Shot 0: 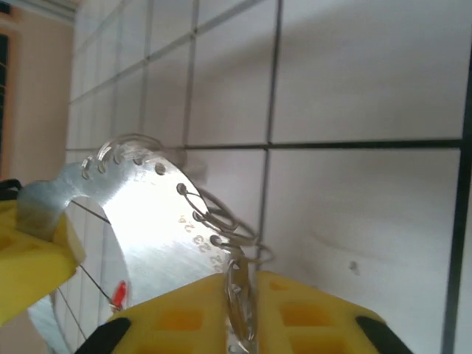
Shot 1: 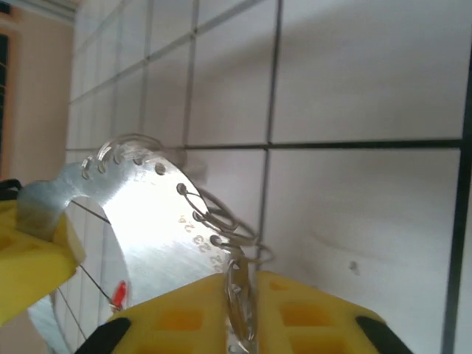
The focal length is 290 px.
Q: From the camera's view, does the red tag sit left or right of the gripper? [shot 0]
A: left
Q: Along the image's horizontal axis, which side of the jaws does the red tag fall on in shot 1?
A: left
